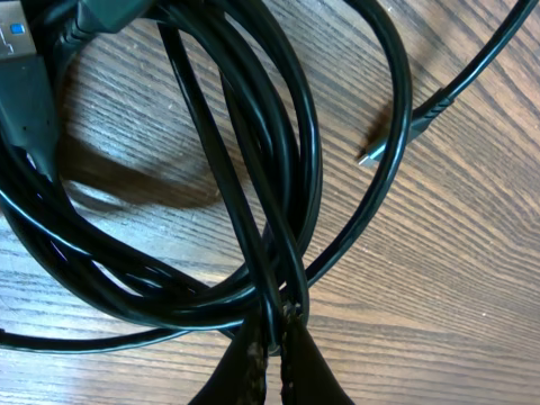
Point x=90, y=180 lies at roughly 13.9 cm from the camera.
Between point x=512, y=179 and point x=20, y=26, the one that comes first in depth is point x=20, y=26.
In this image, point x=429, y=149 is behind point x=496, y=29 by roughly 2.3 cm.
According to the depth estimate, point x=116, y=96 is 12.5 cm from the camera.
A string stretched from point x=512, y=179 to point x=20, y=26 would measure 20.3 cm.
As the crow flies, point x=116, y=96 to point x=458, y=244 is 17.8 cm.
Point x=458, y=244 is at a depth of 19.4 cm.
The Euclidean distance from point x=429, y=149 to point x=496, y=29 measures 5.1 cm.
